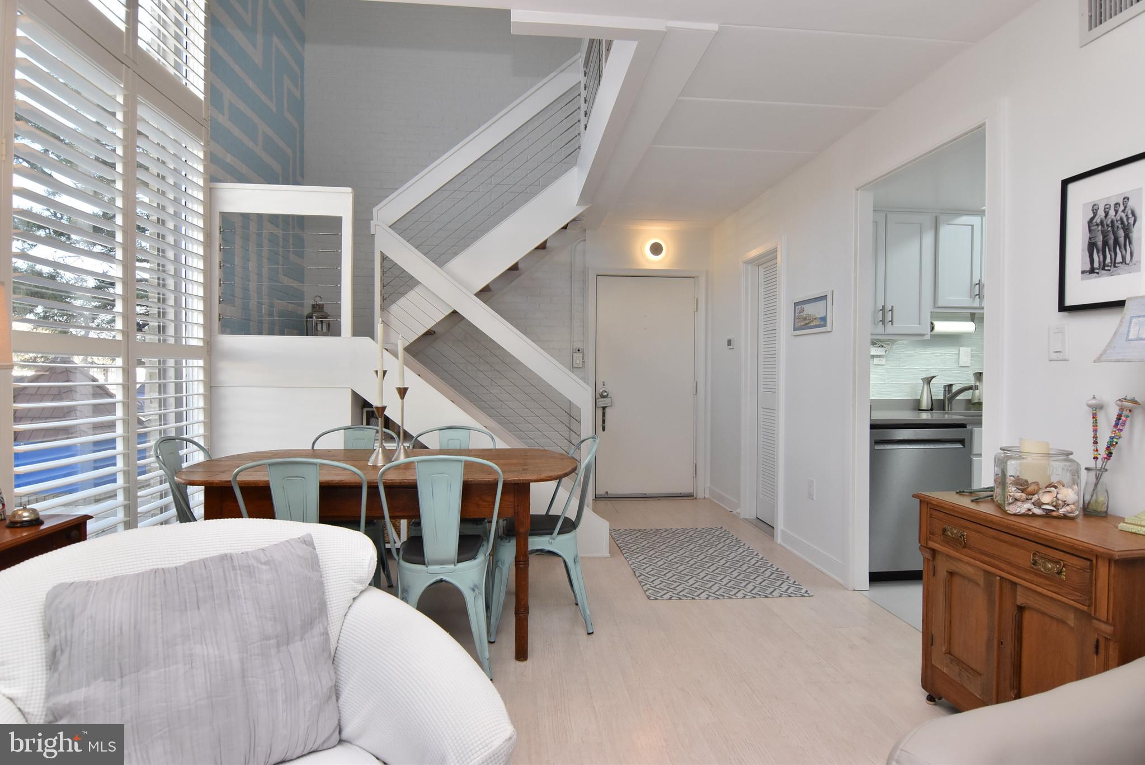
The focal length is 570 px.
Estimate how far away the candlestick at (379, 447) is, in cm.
256.2
